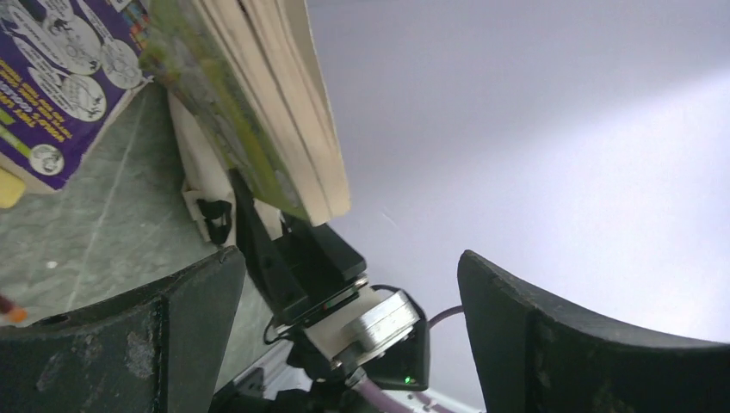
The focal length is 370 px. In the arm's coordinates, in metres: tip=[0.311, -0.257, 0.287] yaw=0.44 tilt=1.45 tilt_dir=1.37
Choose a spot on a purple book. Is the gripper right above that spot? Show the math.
Purple book: at (60, 77)
Spot straight below the gripper: left of the picture
Gap right in the picture ~ 0.082 m
Gap up in the picture ~ 0.120 m
Picture right, in the arm's axes = (cos(yaw), sin(yaw)) = (cos(0.44), sin(0.44)) = (0.905, 0.426)
Picture up, in the arm's axes = (-sin(yaw), cos(yaw)) = (-0.426, 0.905)
Move = gap right * picture right + gap up * picture up = 0.082 * (0.905, 0.426) + 0.120 * (-0.426, 0.905) = (0.023, 0.144) m
New position = tip + move = (0.311, -0.257) + (0.023, 0.144) = (0.334, -0.113) m
Length of the move = sqrt(0.023**2 + 0.144**2) = 0.146 m
Lined up (within 0.02 m)? 0.146 >= 0.02, so no
